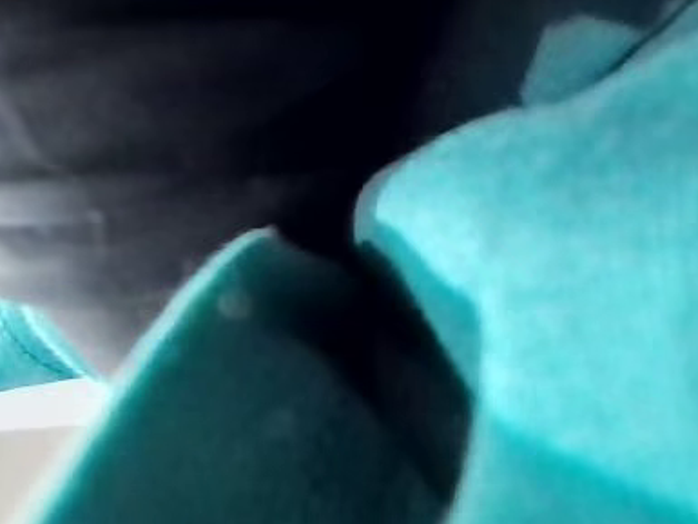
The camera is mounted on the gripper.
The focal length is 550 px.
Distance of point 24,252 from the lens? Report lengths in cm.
8.1 centimeters
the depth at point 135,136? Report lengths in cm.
6.9 centimeters
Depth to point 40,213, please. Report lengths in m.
0.077 meters
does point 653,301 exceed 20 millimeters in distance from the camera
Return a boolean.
true
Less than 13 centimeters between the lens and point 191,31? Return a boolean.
true
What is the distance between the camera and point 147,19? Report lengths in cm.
6.4 centimeters
